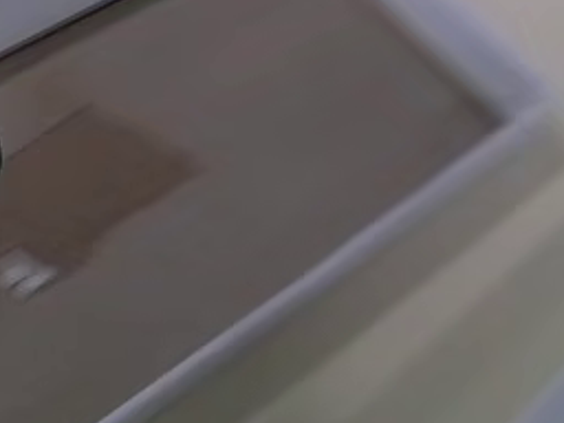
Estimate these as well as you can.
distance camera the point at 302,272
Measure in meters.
0.19 meters.

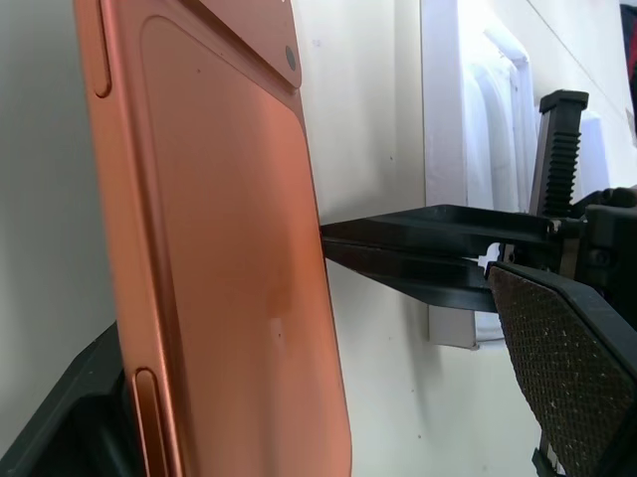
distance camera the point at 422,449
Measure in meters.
0.18 meters.

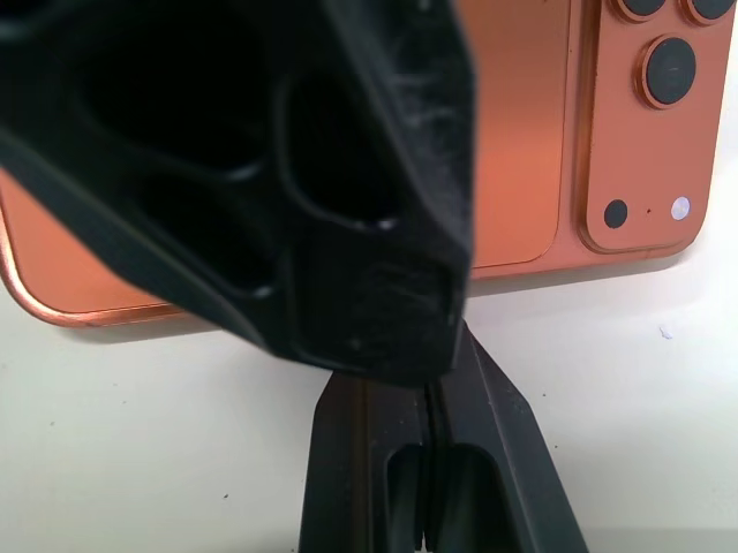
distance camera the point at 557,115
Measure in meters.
0.12 meters.

